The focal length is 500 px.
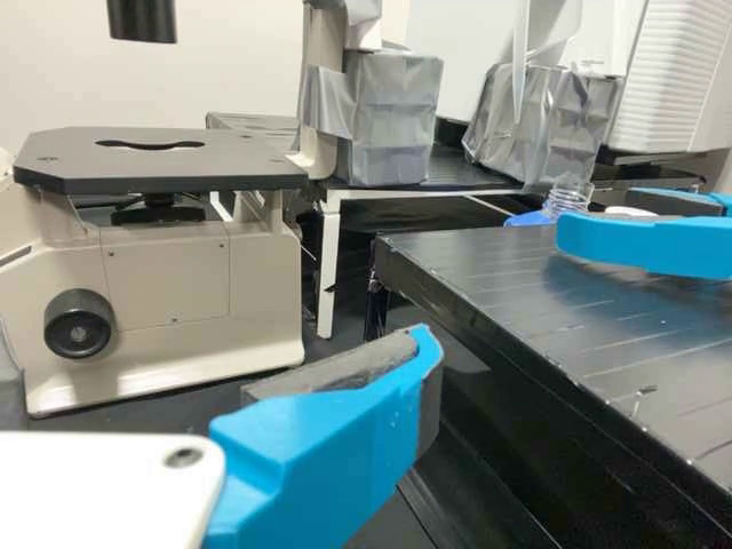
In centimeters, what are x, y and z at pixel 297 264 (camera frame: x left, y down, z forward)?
(5.8, -0.9, 42.7)

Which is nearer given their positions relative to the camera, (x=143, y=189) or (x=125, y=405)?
(x=143, y=189)

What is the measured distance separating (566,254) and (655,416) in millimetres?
171

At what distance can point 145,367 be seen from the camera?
401 mm

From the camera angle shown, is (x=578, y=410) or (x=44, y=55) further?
(x=44, y=55)

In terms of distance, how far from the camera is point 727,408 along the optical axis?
0.619 ft

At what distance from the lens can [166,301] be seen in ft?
1.28

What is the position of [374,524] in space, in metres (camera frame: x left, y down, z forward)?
(-0.005, 0.159, 0.321)

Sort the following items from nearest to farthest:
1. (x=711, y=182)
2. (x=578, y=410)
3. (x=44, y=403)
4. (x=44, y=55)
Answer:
(x=578, y=410), (x=44, y=403), (x=711, y=182), (x=44, y=55)

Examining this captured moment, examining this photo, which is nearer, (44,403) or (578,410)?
(578,410)

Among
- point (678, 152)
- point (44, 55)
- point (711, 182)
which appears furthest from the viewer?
point (44, 55)

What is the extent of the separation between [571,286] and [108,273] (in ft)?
1.03

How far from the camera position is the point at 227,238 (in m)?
0.40

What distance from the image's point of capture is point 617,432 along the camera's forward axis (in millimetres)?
180

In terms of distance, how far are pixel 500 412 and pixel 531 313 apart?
16.0 centimetres

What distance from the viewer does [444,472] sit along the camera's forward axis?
0.32m

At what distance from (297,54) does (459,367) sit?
791 mm

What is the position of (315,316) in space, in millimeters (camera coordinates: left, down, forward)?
(51, 42, 501)

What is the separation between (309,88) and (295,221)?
12.3 cm

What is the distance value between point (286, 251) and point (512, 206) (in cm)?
39.1

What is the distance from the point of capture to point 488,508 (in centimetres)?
28.3

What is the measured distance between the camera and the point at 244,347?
0.43 m

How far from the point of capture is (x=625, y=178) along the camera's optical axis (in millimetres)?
642
